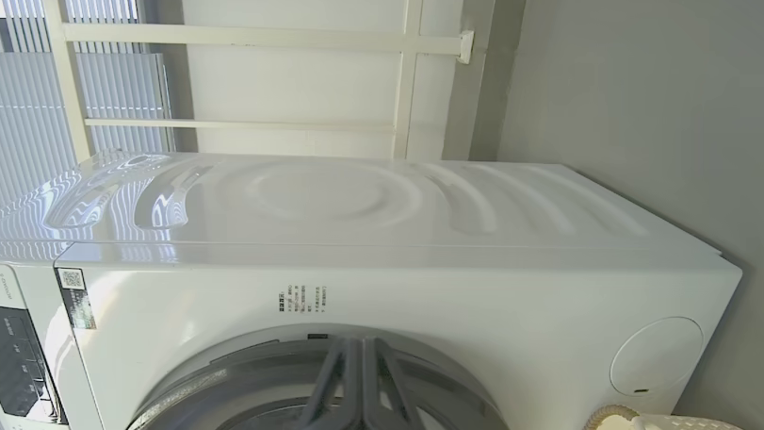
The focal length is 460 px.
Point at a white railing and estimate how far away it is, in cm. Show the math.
Position in the image: (404, 42)
Edges: (50, 48), (471, 48)
Size in the image = 471 - 50 = 421 px
Real size ≈ 95.8 cm
Distance = focal length · real size / size in the image = 460 · 95.8 / 421 = 104.7 cm
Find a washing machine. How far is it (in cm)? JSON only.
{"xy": [161, 288], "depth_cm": 41.6}
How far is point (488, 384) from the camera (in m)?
0.491
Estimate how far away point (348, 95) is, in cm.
117.5
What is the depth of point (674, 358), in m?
0.488
